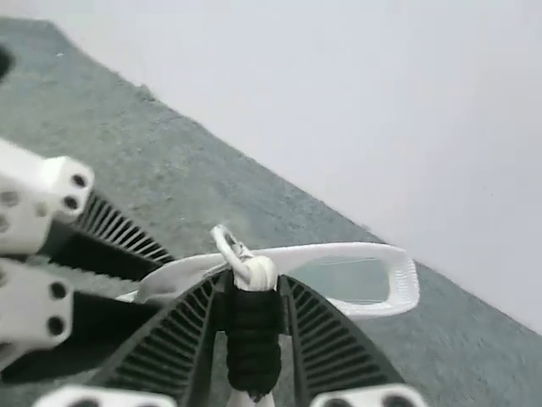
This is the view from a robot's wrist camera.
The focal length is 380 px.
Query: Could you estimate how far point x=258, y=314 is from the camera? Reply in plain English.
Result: 12.4 cm.
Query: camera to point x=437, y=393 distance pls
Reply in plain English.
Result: Roughly 35.0 cm from the viewpoint.
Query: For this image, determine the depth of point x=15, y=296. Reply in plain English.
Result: That's 11.3 cm.
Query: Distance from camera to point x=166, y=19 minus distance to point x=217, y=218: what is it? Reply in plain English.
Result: Something like 10.8 cm.
